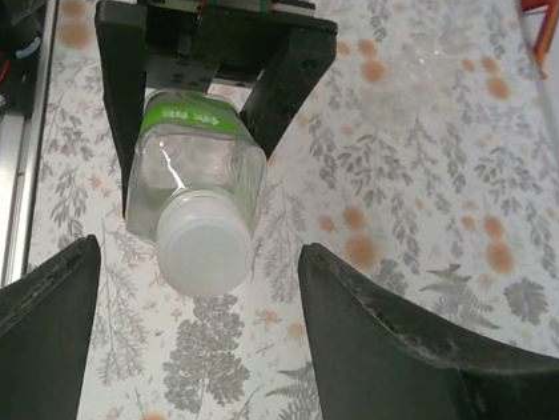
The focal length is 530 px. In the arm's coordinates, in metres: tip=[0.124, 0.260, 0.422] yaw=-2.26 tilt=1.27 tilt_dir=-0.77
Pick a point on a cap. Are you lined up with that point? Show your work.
Cap: at (205, 246)
Where the gripper would land if lowered straight down: (182, 271)
Gap right in the image ≈ 0.006 m
Gap up in the image ≈ 0.007 m
Image right, in the arm's axes = (cos(yaw), sin(yaw)) = (cos(-2.26), sin(-2.26)) = (-0.636, -0.772)
Image up, in the arm's axes = (-sin(yaw), cos(yaw)) = (0.772, -0.636)
Move = gap right * image right + gap up * image up = 0.006 * (-0.636, -0.772) + 0.007 * (0.772, -0.636) = (0.002, -0.009) m
Target = tip + move = (0.124, 0.260) + (0.002, -0.009) = (0.126, 0.251) m
Length of the move = sqrt(0.002^2 + (-0.009)^2) = 0.009 m
Lined up (within 0.02 m)? 0.009 < 0.02, so yes
